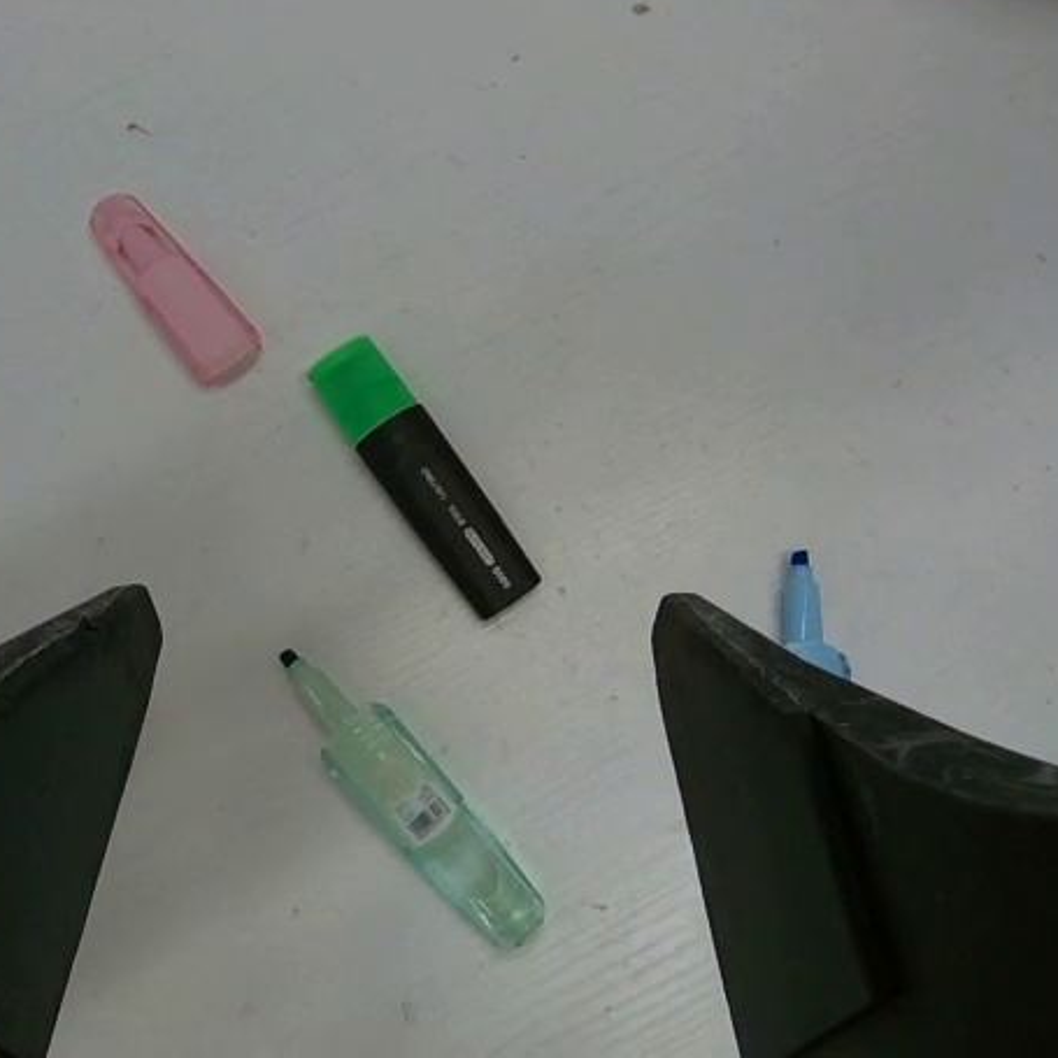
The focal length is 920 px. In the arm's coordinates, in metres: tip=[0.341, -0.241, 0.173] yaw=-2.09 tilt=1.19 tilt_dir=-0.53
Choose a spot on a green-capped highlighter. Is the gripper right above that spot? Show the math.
Green-capped highlighter: pixel (424, 477)
Where the gripper would land: (414, 702)
Gap right in the image: about 0.003 m
Gap up in the image: about 0.071 m
Image right, in the arm's axes = (cos(yaw), sin(yaw)) = (cos(-2.09), sin(-2.09)) = (-0.496, -0.868)
Image up, in the arm's axes = (-sin(yaw), cos(yaw)) = (0.868, -0.496)
Move = gap right * image right + gap up * image up = 0.003 * (-0.496, -0.868) + 0.071 * (0.868, -0.496) = (0.060, -0.038) m
Goal = tip + move = (0.341, -0.241) + (0.060, -0.038) = (0.401, -0.279) m
Distance to move = sqrt(0.060^2 + (-0.038)^2) = 0.071 m
Lined up (within 0.02 m)? 0.071 >= 0.02, so no
